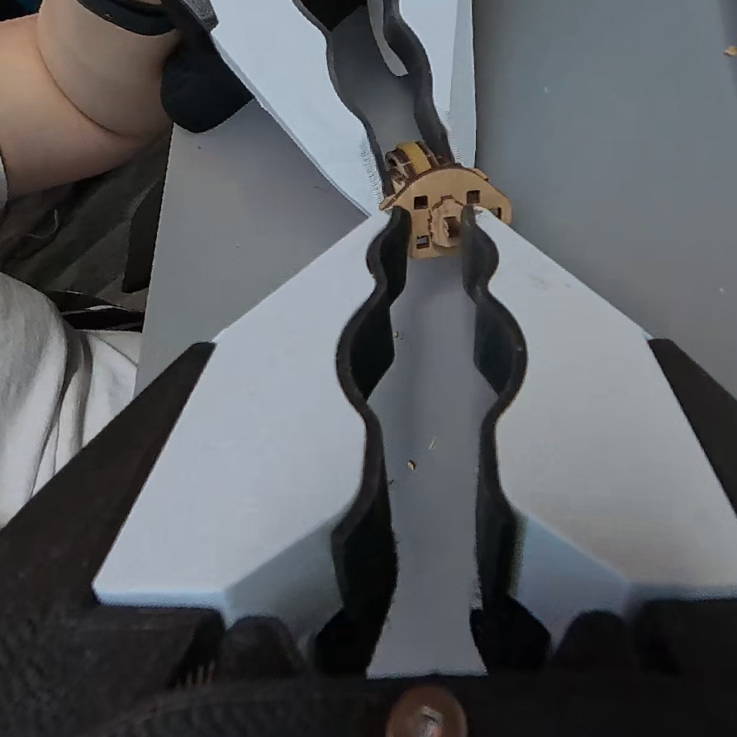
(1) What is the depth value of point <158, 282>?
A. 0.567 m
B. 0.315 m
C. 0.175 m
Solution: B. 0.315 m
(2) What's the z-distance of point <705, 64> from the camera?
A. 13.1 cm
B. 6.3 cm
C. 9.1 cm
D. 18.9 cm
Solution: A. 13.1 cm
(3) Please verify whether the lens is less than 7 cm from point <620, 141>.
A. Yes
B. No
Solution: B. No
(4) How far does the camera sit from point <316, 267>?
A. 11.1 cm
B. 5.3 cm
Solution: A. 11.1 cm
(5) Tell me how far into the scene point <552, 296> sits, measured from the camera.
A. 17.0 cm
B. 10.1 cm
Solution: B. 10.1 cm
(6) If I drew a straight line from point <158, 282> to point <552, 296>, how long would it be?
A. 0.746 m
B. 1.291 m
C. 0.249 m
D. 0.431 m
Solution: C. 0.249 m
